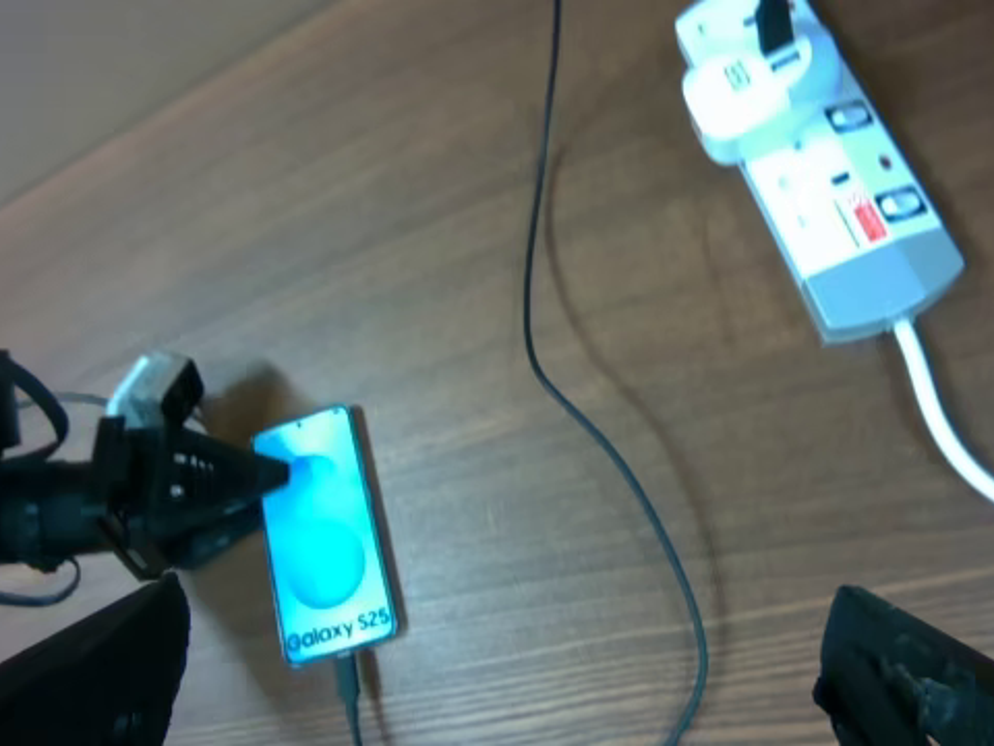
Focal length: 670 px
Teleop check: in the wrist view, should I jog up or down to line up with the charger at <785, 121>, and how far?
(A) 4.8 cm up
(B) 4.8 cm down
A
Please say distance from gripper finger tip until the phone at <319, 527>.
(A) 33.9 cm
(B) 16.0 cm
A
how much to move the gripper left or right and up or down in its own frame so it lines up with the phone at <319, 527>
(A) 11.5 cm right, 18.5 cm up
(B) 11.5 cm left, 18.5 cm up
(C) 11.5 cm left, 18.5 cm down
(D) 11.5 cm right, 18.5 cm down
C
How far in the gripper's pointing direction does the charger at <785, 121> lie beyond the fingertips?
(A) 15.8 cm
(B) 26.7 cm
B
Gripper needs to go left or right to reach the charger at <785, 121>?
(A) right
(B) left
A
